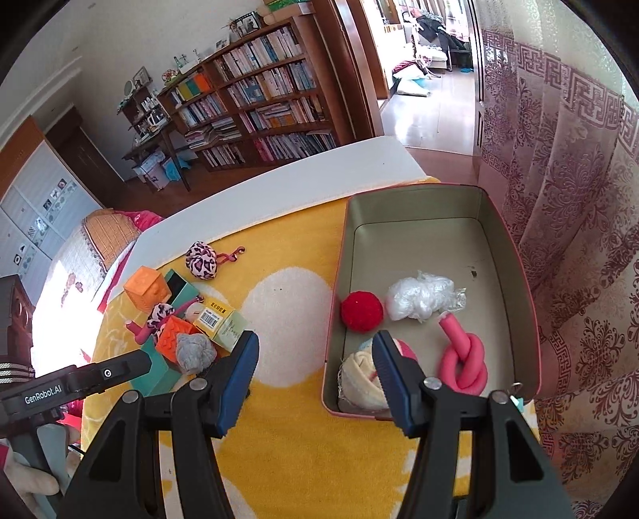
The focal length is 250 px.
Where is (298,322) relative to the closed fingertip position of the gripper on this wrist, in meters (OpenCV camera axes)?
(-0.019, 0.022, 0.150)

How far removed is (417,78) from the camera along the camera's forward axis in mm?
2037

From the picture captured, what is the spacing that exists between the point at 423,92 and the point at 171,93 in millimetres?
2688

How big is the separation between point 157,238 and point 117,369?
0.556 m

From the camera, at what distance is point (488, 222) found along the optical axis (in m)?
0.234

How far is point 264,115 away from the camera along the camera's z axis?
1519 mm

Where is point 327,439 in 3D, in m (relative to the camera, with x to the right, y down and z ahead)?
(0.013, 0.158, 0.192)

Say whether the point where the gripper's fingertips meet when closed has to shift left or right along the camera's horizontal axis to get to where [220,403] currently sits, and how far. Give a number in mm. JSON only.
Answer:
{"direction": "left", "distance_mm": 32}

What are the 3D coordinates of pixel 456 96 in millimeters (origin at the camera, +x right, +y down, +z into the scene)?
(1657, -2057, 1937)

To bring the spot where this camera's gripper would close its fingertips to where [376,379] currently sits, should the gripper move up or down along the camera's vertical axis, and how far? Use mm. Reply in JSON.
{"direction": "down", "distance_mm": 44}

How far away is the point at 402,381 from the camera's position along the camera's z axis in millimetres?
81

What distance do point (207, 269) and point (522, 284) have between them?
0.399m

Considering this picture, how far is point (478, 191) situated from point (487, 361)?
7.56 inches

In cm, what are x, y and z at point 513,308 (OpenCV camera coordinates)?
(19.4, 3.5, 17.9)

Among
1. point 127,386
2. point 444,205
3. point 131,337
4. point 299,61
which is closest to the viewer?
point 444,205

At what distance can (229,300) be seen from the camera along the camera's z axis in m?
0.336

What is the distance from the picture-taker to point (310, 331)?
0.881 feet

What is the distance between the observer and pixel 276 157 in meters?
1.865

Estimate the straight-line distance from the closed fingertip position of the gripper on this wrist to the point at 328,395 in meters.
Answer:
0.080

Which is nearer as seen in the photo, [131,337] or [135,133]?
[131,337]

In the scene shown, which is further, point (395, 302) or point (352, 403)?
point (395, 302)

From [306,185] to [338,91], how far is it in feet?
4.273

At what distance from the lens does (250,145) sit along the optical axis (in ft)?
6.015

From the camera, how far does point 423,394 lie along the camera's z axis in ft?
0.237

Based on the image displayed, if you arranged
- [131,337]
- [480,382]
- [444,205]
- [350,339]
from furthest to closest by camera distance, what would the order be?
[131,337]
[444,205]
[350,339]
[480,382]

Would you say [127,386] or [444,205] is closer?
[444,205]

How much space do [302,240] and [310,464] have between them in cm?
28.8
